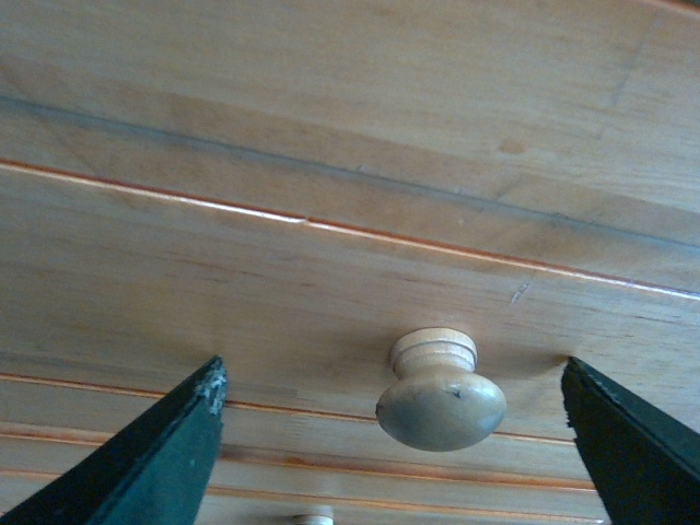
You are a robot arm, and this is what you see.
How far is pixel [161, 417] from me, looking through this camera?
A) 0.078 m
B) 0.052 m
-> A) 0.078 m
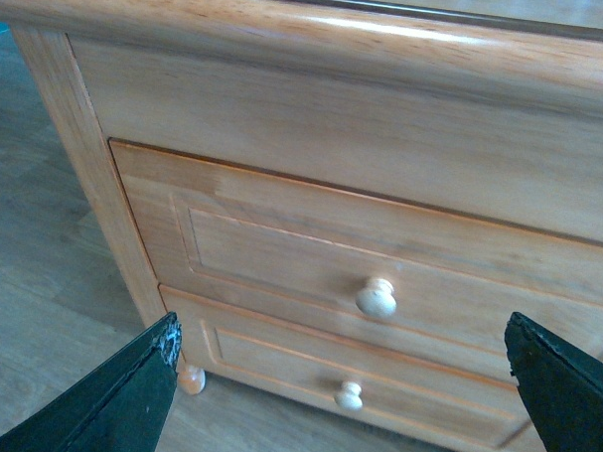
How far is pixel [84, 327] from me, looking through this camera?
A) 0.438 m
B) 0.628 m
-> B) 0.628 m
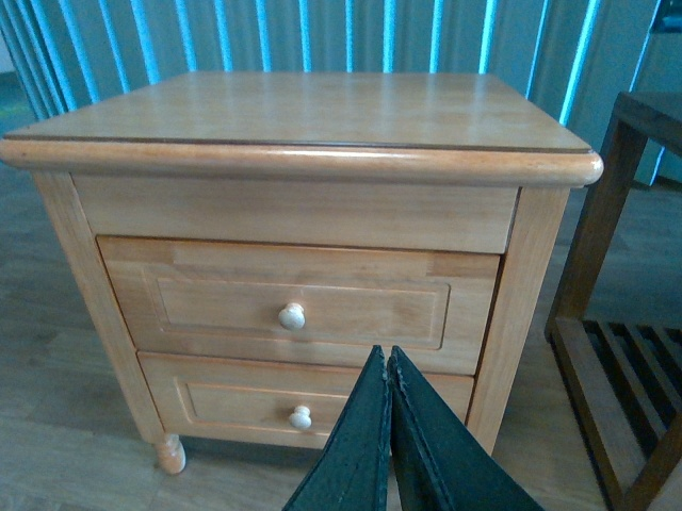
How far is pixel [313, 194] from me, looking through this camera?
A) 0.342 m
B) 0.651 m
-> A) 0.342 m
